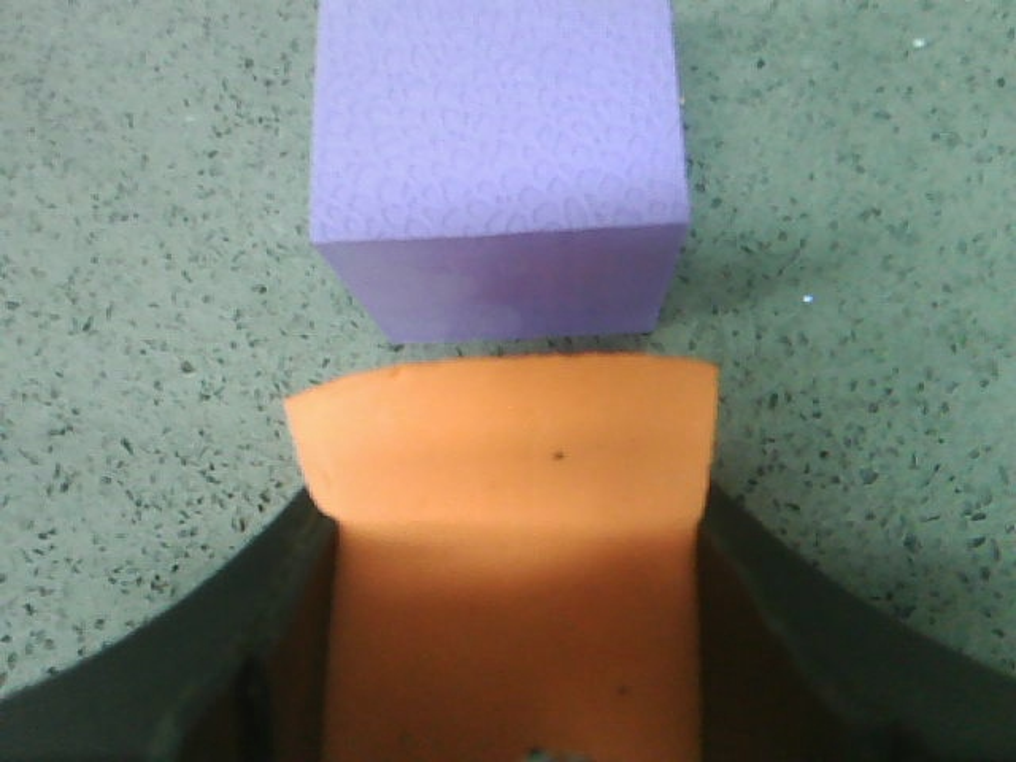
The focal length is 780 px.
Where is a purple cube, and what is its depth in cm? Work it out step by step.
Pixel: (499, 186)
Edge pixels: (311, 170), (683, 170)
Size in the image = 683 − 311 = 372 px
Real size ≈ 5.9 cm
Distance = focal length × real size / size in the image = 780 × 5.9 / 372 = 12.4 cm
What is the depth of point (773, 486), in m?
0.164
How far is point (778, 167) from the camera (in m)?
0.184
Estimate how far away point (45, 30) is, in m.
0.214
